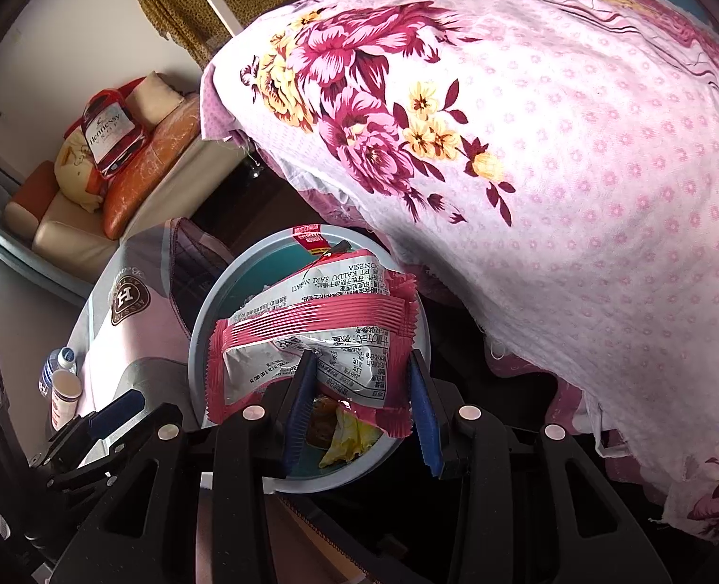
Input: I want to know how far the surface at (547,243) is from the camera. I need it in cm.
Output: 13.1
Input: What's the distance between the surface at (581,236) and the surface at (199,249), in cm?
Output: 57.9
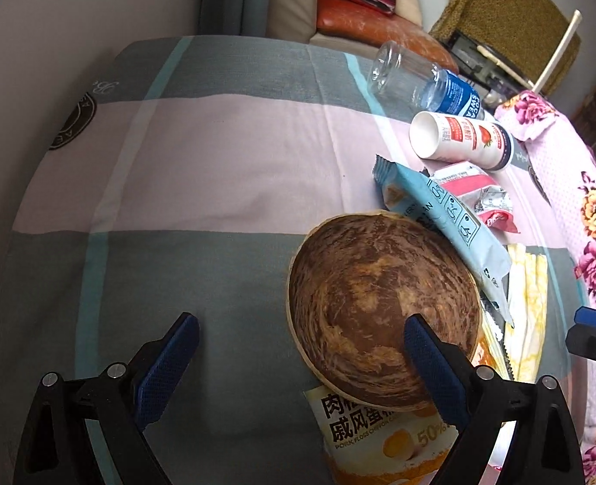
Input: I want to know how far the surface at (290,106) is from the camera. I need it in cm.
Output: 20.5
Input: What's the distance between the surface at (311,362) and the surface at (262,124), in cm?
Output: 16.8
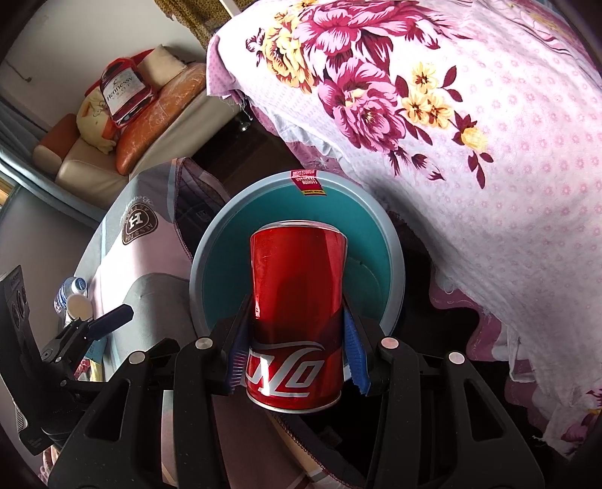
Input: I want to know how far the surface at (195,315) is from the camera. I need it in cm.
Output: 23.8
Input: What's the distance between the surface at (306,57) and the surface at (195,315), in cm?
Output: 31.8
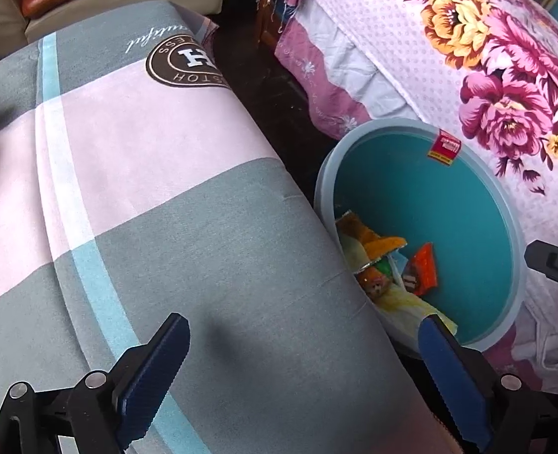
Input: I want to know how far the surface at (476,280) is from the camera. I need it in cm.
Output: 30.5
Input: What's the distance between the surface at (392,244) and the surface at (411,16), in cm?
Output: 30.9
